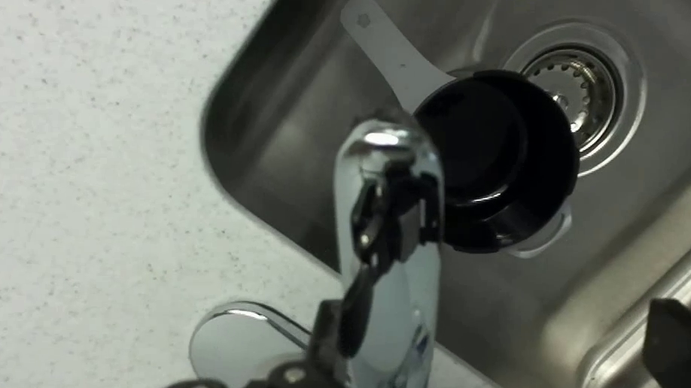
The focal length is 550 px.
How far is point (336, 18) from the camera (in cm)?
36.5
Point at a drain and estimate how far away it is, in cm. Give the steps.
Position in the image: (574, 60)
Edge pixels: (546, 28), (626, 142)
Span in the image = √((626 - 546)² + (142 - 28)²) = 139 px
Actual span ≈ 10.8 cm
Distance from the camera = focal length · actual span / span in the image = 550 · 10.8 / 139 = 42.7 cm
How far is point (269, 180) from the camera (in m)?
0.404
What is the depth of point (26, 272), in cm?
28.5
